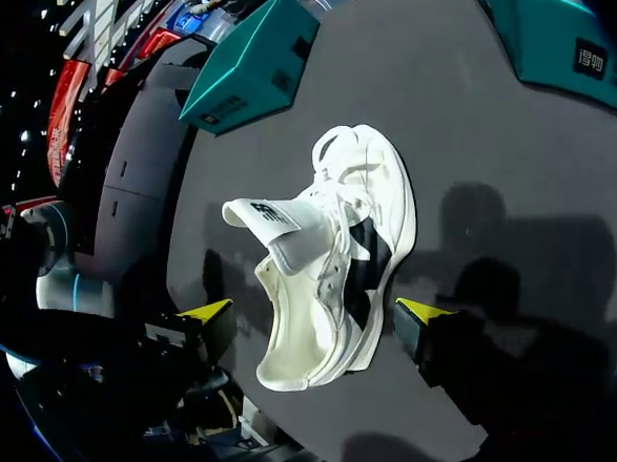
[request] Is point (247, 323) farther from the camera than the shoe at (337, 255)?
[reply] yes
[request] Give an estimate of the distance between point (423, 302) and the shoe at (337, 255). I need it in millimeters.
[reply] about 118 millimeters
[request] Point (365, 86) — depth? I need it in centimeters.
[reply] about 28.1 centimeters
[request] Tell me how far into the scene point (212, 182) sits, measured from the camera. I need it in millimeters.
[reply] about 577 millimeters
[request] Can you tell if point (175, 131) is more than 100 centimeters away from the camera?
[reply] yes
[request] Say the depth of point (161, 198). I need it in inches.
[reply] about 82.5 inches
